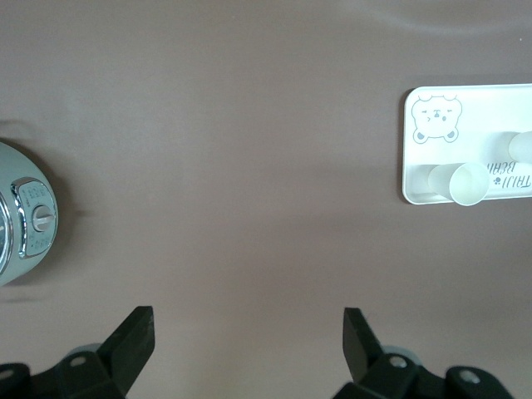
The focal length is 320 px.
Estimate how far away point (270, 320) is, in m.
0.649
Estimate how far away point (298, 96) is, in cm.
58.0
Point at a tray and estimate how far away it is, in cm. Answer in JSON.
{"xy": [455, 124], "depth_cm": 61.6}
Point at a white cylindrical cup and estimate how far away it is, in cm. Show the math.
Position in the image: (462, 183)
Endpoints: (458, 163), (458, 204)
Size in the image = 204 − 163 = 41 px
Real size ≈ 7.2 cm
Depth = focal length × real size / size in the image = 320 × 7.2 / 41 = 56.2 cm
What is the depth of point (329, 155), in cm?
60.4
